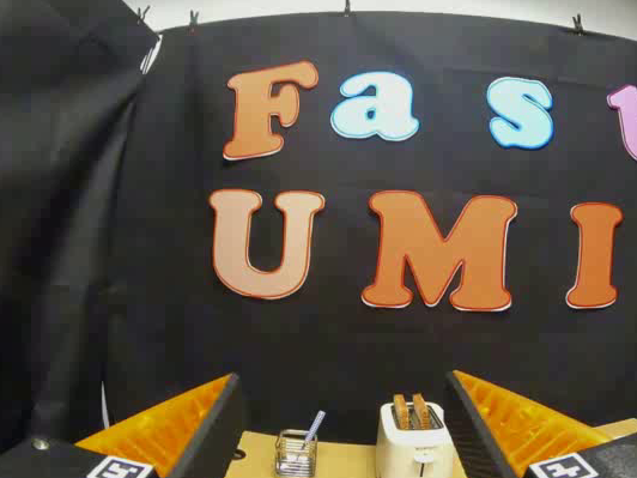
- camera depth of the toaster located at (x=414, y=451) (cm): 49.4
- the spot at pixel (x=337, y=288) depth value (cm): 85.4
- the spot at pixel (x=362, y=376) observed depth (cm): 81.1
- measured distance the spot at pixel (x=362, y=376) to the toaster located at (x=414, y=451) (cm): 32.0
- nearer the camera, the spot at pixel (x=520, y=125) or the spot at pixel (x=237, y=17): spot at pixel (x=520, y=125)
